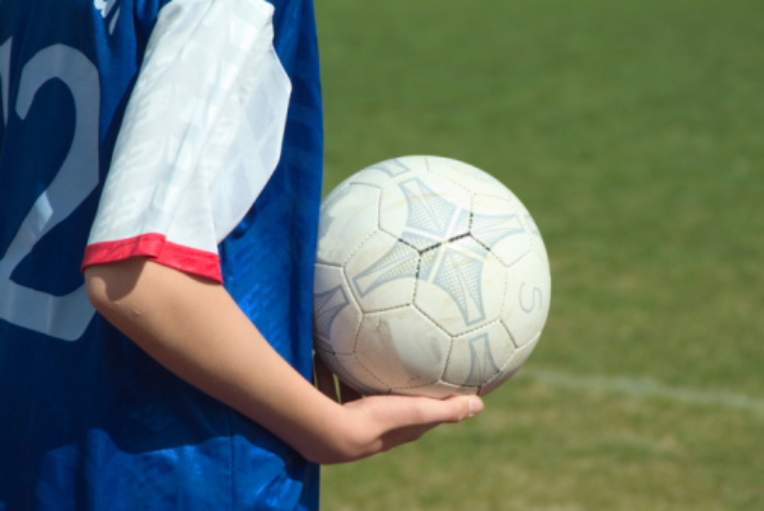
> What distance is the soccer ball at (425, 280) from the camera at? Round it. Don't use digits.
five feet
> Is the red sleeve cuff nearer the camera than point (431, 398) is? Reply YES or NO.
YES
> Would you say point (6, 321) sits under 3 feet away from the camera? Reply YES or NO.
NO
> Report the depth value at point (85, 185). Round it. Don't use digits.
five feet
> Between the red sleeve cuff at (156, 254) and the soccer ball at (425, 280), what's the distance? Round it. Don't use digits.
one foot
> I'd like the distance from the camera to point (191, 216). Round it. Don't use digits.
four feet
